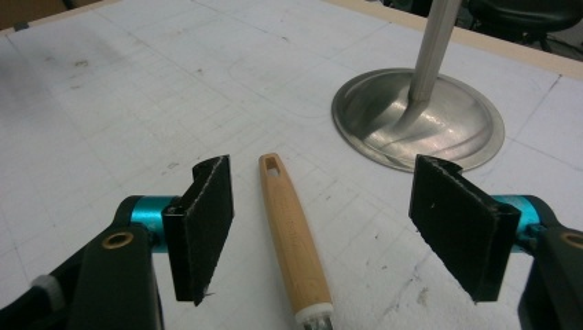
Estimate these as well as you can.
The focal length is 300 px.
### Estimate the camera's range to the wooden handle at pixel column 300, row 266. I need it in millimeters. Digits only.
161

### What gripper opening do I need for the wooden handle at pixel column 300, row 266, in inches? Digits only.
0.8

